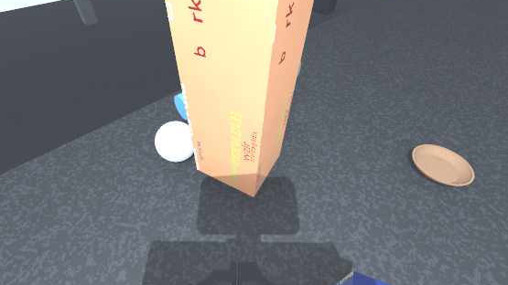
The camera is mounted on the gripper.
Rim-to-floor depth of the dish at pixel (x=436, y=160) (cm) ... 0.7
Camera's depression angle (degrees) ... 45
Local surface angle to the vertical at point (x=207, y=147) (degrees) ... 0
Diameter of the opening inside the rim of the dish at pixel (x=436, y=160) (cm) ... 5.2
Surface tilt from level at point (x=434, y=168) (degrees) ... 0
